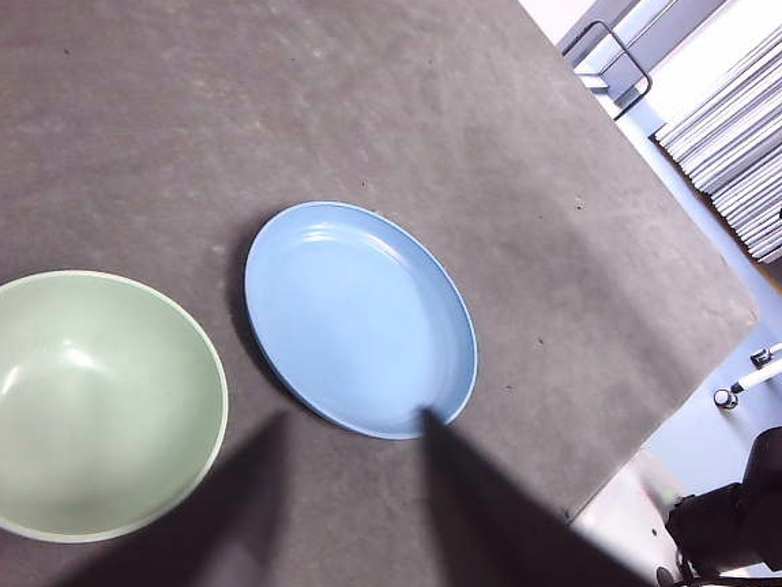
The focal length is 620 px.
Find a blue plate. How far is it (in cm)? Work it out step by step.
Position in the image: (360, 318)
Edge pixels: (286, 210), (419, 409)
Apparent size = √((419 - 286)² + (409 - 210)²) = 239 px
Real size ≈ 17.9 cm
Distance from the camera = focal length × real size / apparent size = 620 × 17.9 / 239 = 46.4 cm
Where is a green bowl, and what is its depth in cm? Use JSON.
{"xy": [75, 395], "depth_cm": 34.7}
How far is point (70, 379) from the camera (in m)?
0.349
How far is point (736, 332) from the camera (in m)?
0.815
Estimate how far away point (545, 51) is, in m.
1.011
